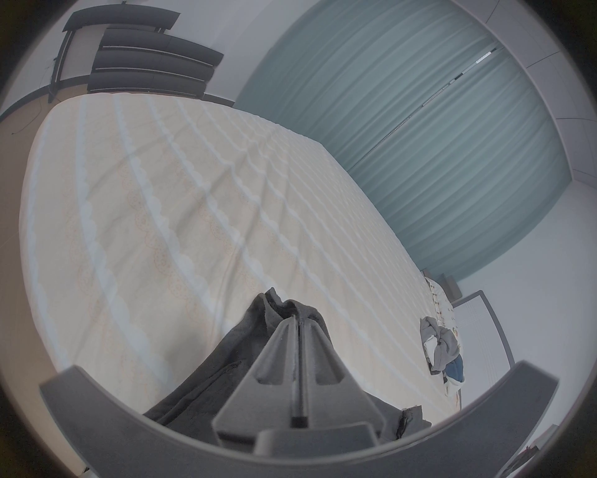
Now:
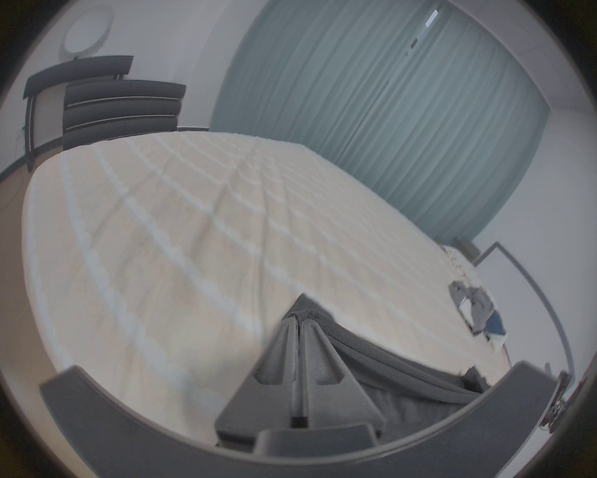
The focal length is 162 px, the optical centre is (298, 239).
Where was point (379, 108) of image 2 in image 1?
[405, 130]
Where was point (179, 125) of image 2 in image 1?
[206, 92]
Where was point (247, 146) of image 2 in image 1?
[265, 132]
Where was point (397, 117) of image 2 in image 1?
[420, 143]
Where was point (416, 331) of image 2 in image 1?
[373, 355]
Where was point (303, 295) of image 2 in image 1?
[272, 293]
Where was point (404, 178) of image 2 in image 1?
[409, 204]
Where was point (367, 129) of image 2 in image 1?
[388, 147]
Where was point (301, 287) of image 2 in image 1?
[271, 285]
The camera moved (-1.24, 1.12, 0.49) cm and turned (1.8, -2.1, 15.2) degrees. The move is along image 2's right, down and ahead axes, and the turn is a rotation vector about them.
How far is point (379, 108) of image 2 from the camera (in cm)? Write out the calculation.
Same point in image 1: (405, 130)
Lens distortion: too large to triangulate
Depth ≈ 111.8 cm
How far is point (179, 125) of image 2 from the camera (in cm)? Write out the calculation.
Same point in image 1: (206, 92)
Lens distortion: too large to triangulate
Depth ≈ 152.2 cm
